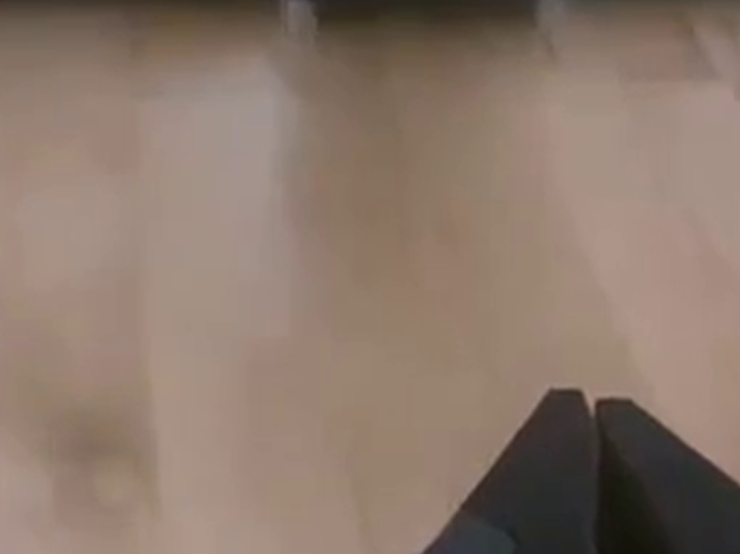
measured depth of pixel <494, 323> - 29.3 centimeters
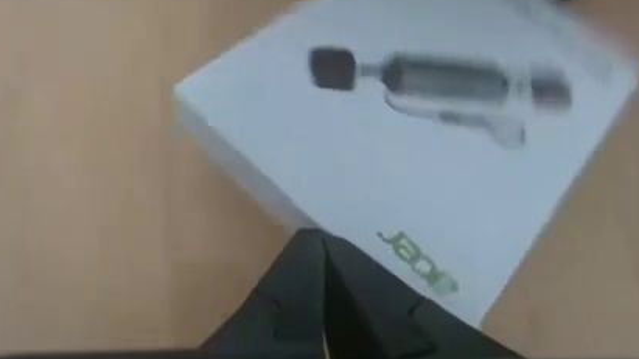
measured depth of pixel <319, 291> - 7.7 centimeters
